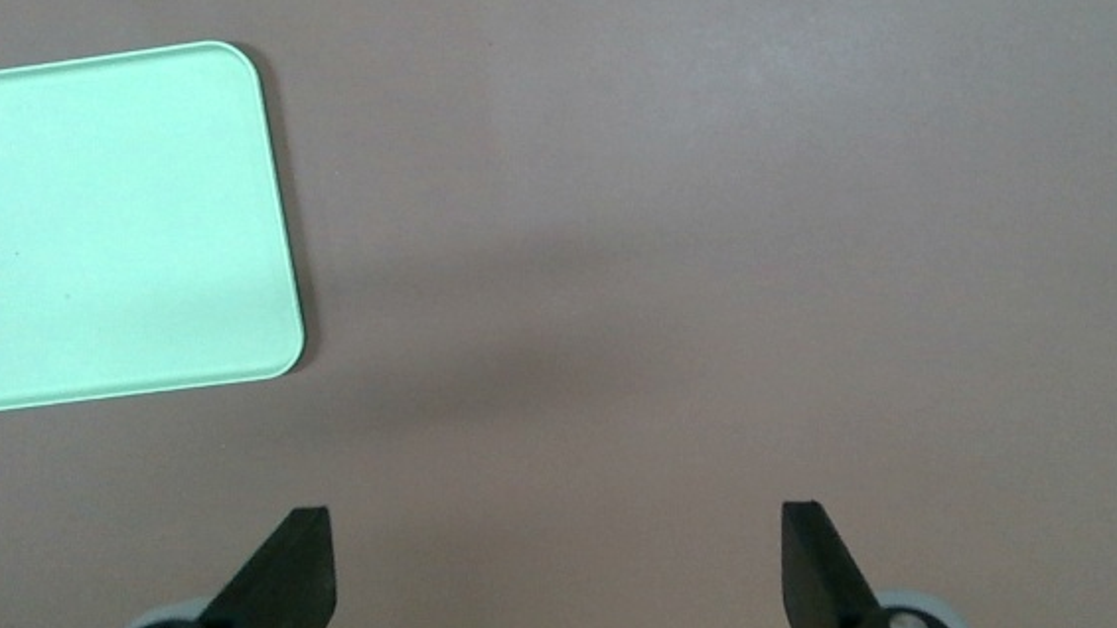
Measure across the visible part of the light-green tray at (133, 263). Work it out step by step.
Actual size ~ 26.7 cm
Edges: (101, 58), (140, 391)
Apparent size = sqrt((140 - 101)**2 + (391 - 58)**2) = 335 px
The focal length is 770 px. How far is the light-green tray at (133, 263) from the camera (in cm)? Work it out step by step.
Depth = focal length * actual size / apparent size = 770 * 26.7 / 335 = 61.4 cm
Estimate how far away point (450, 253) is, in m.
0.595
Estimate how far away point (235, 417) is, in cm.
62.0
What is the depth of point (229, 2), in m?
0.578
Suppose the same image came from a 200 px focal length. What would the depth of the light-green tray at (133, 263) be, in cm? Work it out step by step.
Depth = focal length * actual size / apparent size = 200 * 26.7 / 335 = 15.9 cm
